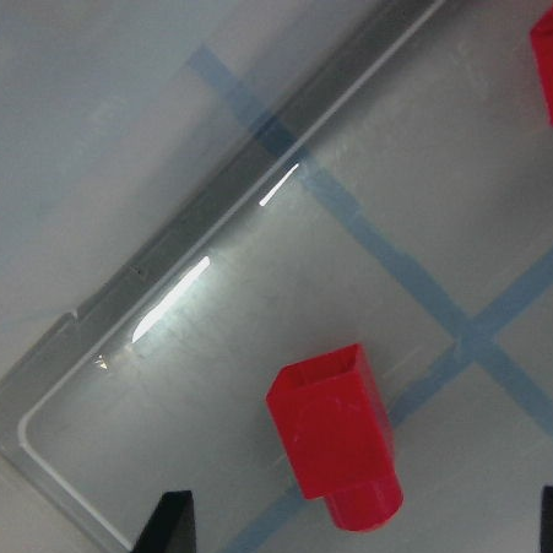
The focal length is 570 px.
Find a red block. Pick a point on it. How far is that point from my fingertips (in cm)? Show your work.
Where the fingertips would meet: at (363, 499), depth ≈ 16.0 cm
Red block: at (325, 407), depth ≈ 17.2 cm
Forward = object depth − fingertip depth = 17.2 − 16.0 = 1.2 cm
Right of the fingertips ≈ -1.1 cm
Down from the fingertips ≈ -2.4 cm
Total distance = √(forward² + right² + down²) = √(1.2² + (-1.1)² + (-2.4)²) = 2.9 cm
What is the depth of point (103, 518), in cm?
23.1
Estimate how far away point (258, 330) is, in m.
0.21
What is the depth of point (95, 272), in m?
0.21
